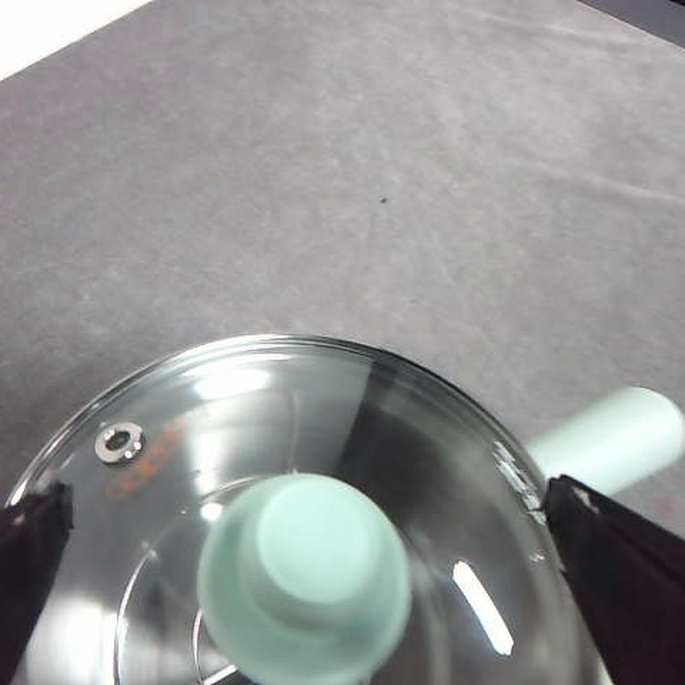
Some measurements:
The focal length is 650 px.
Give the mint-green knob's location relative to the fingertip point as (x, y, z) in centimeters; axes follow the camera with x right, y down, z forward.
[-0.2, 1.8, 0.5]

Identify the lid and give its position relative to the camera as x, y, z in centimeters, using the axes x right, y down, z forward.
[-4.7, 3.7, 20.8]

